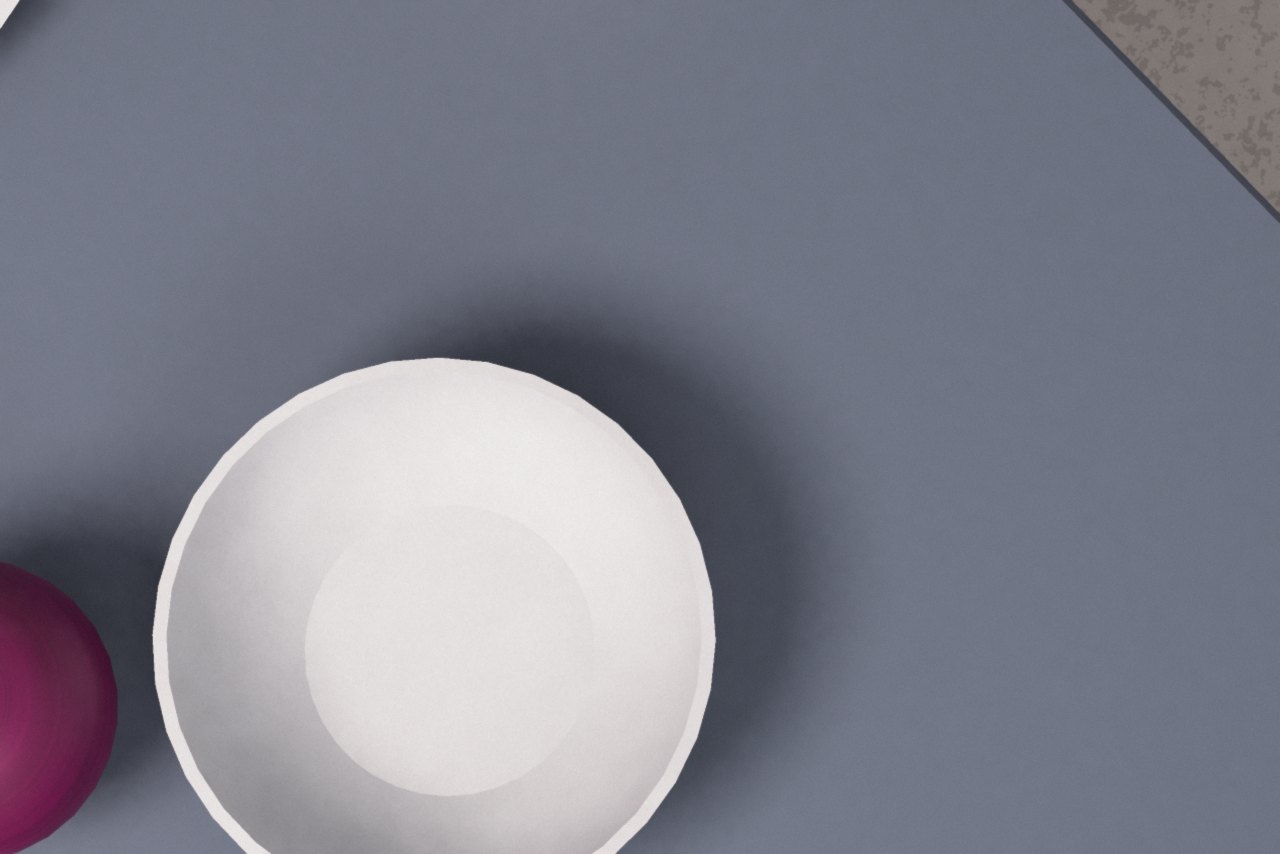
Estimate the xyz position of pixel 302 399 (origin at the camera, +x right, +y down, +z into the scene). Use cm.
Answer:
(-7.4, -0.6, 92.7)

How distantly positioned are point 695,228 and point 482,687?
115 mm

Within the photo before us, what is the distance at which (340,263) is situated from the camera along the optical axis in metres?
0.97

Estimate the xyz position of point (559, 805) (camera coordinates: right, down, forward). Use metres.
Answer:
(-0.018, 0.084, 0.936)

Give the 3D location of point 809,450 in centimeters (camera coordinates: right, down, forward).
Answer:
(3.8, 0.5, 95.5)

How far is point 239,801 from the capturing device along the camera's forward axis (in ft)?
3.04

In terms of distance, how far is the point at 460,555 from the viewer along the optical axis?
95.3 cm

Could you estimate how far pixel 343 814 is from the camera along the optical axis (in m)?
0.94

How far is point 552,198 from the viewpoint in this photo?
0.97m

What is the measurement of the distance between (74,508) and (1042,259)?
0.23 m

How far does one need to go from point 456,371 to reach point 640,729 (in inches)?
3.51

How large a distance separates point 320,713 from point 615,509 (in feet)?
0.27

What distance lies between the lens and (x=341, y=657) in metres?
0.95

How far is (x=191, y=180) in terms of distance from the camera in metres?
0.97

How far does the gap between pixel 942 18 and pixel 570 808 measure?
20.0 cm

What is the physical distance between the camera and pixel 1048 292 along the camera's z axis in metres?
0.96

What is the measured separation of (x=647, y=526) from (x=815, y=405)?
5.2 cm

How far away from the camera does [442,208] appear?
3.177 feet
